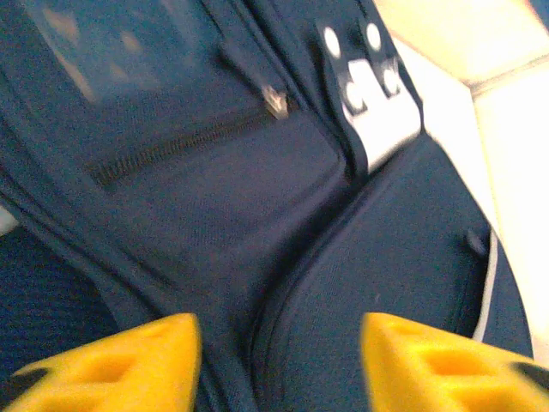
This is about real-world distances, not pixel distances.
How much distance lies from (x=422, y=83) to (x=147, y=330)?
0.53 metres

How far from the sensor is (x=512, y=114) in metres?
0.62

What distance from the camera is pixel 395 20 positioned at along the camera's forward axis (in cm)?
47.4

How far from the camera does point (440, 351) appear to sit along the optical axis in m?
0.07

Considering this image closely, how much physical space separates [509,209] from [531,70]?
0.25 m

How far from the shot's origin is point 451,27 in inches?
19.66

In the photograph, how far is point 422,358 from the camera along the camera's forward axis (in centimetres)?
7.0

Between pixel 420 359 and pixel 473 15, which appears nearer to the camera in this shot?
pixel 420 359

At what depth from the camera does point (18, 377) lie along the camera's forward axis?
62 millimetres

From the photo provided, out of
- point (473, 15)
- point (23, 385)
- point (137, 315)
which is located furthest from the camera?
point (473, 15)

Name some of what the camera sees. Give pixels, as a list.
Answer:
- closed pocket zip (184,137)

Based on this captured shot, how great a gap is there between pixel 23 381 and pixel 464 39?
655 mm

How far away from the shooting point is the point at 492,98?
2.107ft

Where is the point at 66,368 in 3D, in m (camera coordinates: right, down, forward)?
(-0.040, 0.031, 0.064)

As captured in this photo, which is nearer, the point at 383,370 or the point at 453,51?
the point at 383,370

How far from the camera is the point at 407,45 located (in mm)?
528

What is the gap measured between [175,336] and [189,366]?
1.3cm

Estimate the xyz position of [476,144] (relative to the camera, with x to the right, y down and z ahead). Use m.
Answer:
(0.360, -0.109, 0.598)
